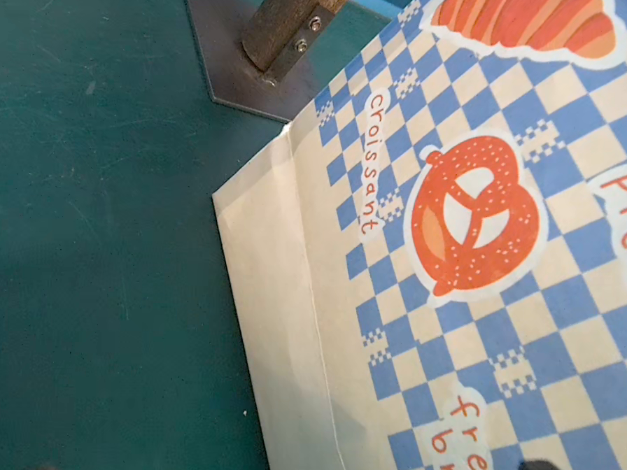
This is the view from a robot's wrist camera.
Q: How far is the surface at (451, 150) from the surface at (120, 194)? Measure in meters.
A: 0.177 m.
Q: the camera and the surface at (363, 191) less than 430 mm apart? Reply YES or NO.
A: YES.
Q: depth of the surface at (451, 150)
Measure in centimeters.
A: 17.2 cm.
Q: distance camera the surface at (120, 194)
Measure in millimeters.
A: 253 mm.
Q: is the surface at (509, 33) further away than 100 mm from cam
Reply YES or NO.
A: YES.
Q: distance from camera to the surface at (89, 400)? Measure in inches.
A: 8.0 in.
